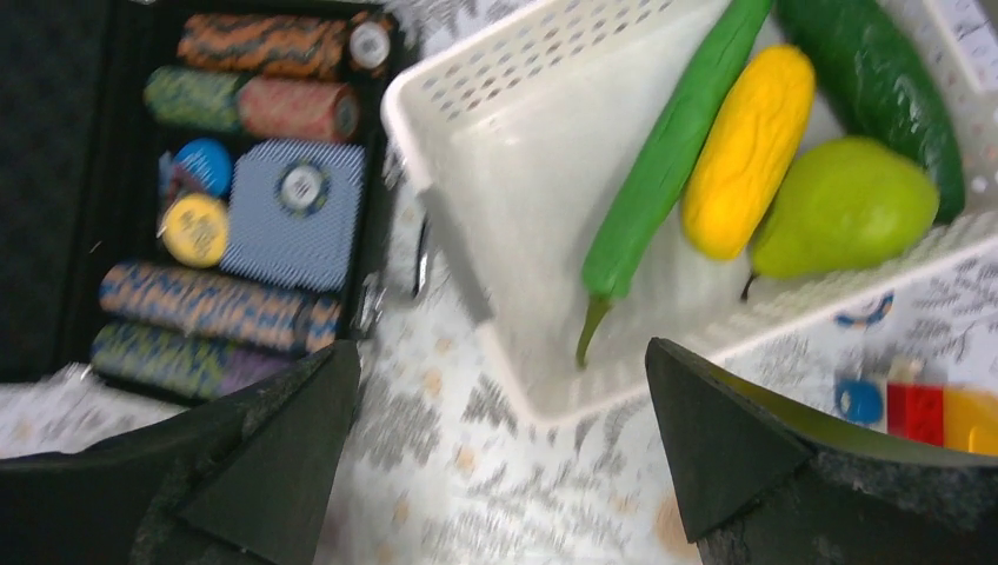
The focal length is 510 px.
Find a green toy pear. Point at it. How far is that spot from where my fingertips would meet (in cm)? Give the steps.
Where the fingertips would meet: pixel (501, 351), depth ≈ 14.9 cm
Green toy pear: pixel (842, 206), depth ≈ 25.4 cm
Ahead = object depth − fingertip depth = 25.4 − 14.9 = 10.5 cm
Right of the fingertips ≈ 17.1 cm
Down from the fingertips ≈ -5.9 cm
Total distance = √(ahead² + right² + down²) = √(10.5² + 17.1² + (-5.9)²) = 20.9 cm
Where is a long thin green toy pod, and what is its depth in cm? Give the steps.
Position in the image: (659, 165)
Edges: (635, 162), (683, 187)
Size in pixels = √((683 − 635)² + (187 − 162)²) = 54 px
True size ≈ 3.3 cm
Depth = focal length × true size / size in pixels = 510 × 3.3 / 54 = 31.2 cm
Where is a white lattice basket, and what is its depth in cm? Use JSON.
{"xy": [494, 177], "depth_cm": 35.3}
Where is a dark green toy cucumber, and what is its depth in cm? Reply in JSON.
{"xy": [877, 82], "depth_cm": 27.4}
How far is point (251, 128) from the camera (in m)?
0.348
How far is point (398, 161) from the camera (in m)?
0.340
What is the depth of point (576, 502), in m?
0.340
